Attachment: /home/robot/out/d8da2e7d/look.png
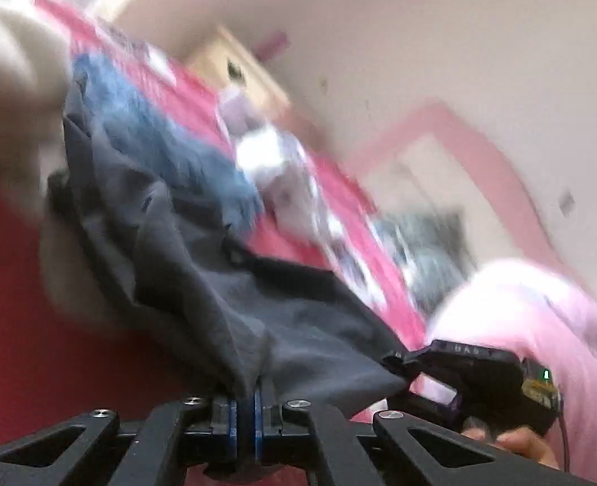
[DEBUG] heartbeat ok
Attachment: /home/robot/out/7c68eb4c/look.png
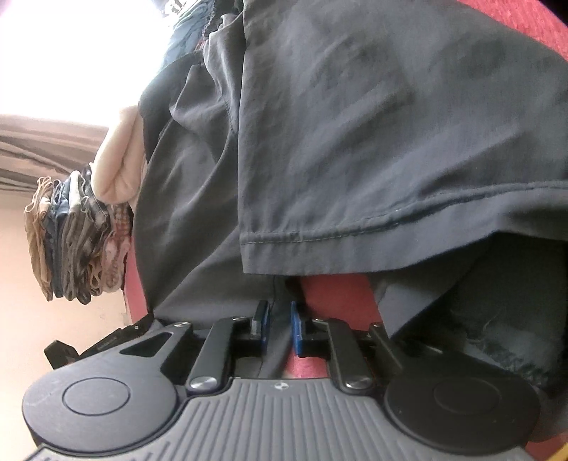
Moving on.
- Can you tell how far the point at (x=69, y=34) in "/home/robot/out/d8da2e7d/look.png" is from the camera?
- approximately 46 centimetres
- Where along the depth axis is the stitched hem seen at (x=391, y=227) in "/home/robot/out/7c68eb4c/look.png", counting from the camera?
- approximately 8 centimetres
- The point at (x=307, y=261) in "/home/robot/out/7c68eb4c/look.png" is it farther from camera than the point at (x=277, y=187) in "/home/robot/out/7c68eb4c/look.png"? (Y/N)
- N
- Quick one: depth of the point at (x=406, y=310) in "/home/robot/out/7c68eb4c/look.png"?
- approximately 8 centimetres
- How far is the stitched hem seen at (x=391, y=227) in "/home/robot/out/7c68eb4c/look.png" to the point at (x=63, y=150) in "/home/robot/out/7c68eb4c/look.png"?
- approximately 180 centimetres
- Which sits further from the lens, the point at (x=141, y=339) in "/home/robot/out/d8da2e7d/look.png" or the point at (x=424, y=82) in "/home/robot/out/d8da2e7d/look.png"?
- the point at (x=424, y=82) in "/home/robot/out/d8da2e7d/look.png"
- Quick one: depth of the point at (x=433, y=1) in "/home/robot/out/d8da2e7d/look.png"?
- approximately 156 centimetres
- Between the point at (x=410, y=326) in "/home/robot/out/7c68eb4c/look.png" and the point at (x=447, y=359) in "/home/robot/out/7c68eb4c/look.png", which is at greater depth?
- the point at (x=410, y=326) in "/home/robot/out/7c68eb4c/look.png"
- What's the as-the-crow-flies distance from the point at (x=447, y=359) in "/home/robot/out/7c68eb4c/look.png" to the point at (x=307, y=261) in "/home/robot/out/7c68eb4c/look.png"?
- approximately 7 centimetres
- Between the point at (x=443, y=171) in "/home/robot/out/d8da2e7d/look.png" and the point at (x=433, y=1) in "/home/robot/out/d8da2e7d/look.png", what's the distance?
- approximately 81 centimetres
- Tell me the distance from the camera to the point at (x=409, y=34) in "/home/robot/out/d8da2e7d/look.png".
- approximately 159 centimetres
